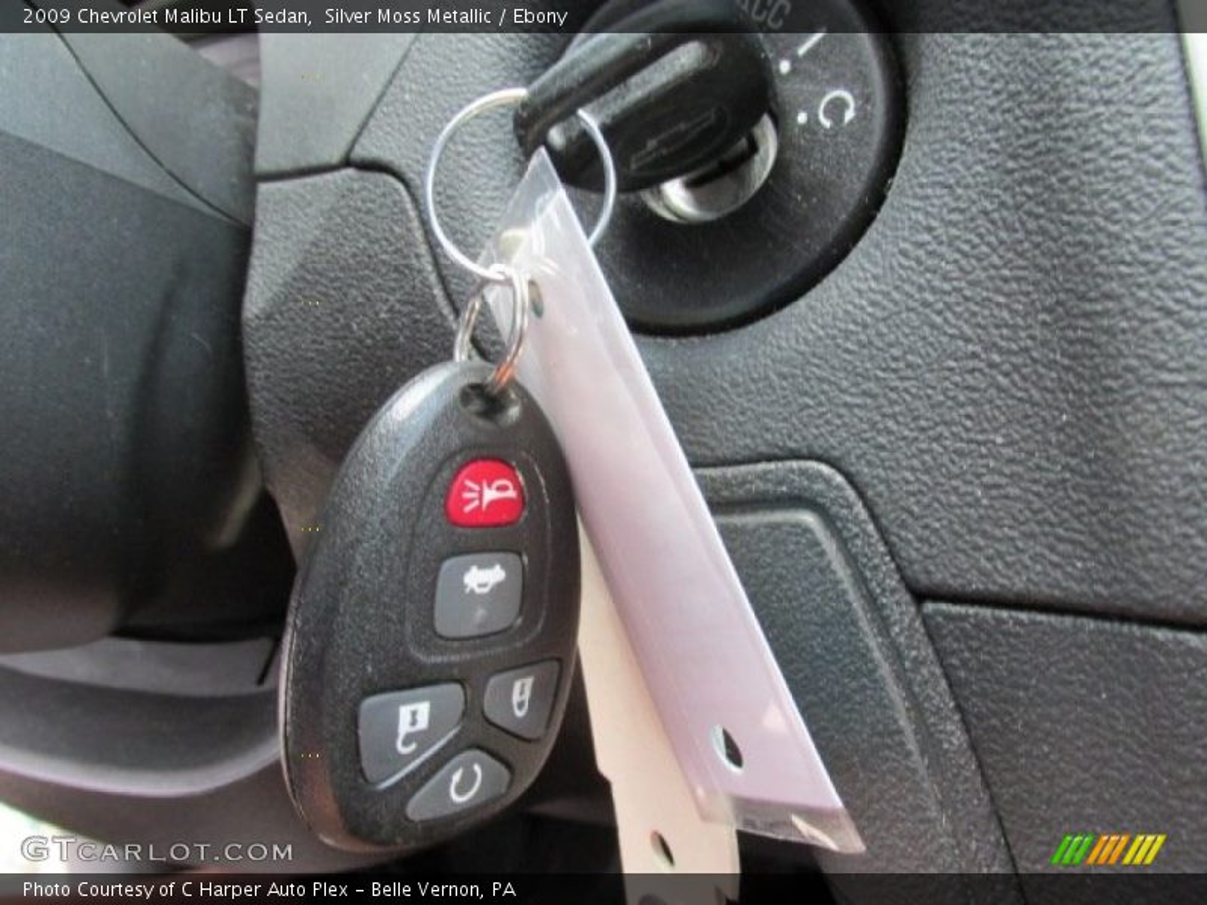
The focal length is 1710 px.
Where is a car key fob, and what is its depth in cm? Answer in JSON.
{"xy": [430, 620], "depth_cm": 21.7}
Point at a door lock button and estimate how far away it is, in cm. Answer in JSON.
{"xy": [406, 727], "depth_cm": 21.6}
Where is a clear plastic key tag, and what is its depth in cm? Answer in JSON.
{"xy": [661, 542], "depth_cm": 21.2}
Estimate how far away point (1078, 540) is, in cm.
20.0
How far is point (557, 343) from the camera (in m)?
0.222
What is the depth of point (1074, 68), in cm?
20.4
